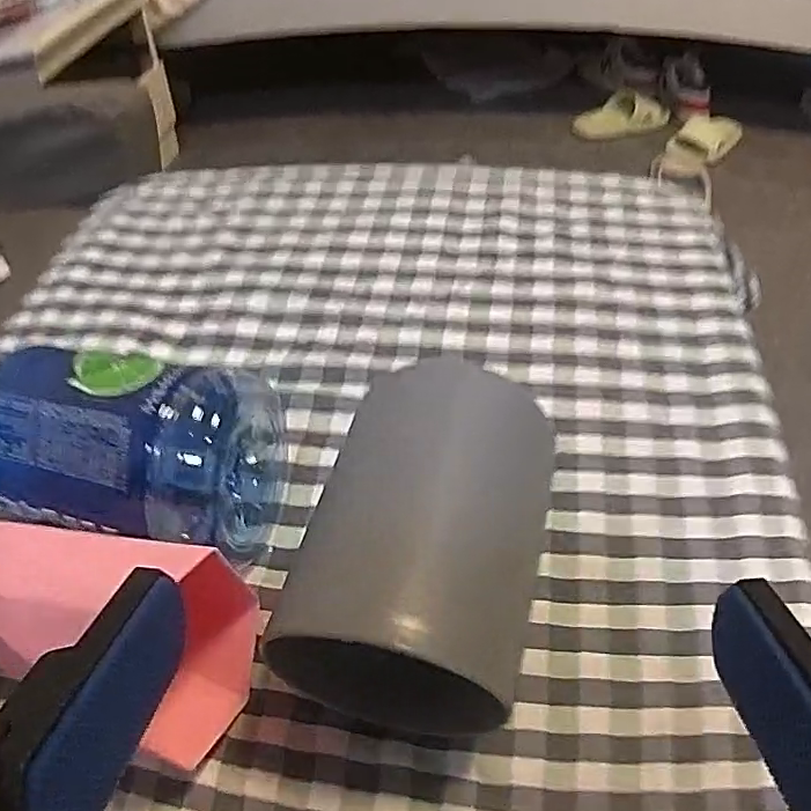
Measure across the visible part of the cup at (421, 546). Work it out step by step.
True size: about 6.5 cm
Endpoints: (313, 513), (537, 583)
Size in the image = sqrt((537 - 313)^2 + (583 - 513)^2) = 235 px
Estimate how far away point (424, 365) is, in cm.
22.3
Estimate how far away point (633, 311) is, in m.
0.336
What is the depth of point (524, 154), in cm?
145.1
